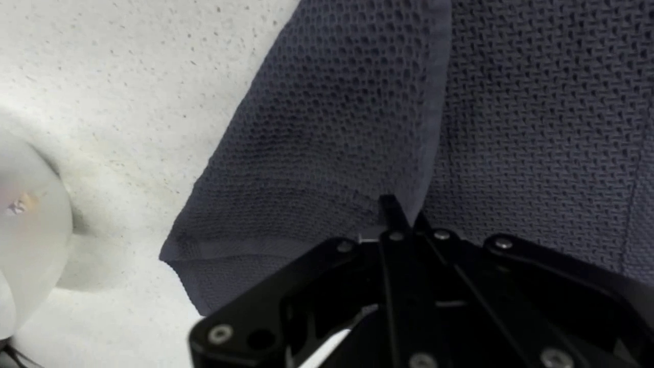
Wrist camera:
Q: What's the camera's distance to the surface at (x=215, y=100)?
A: 24 centimetres
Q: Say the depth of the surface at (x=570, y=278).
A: 10 centimetres
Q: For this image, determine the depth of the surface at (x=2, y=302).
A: 26 centimetres
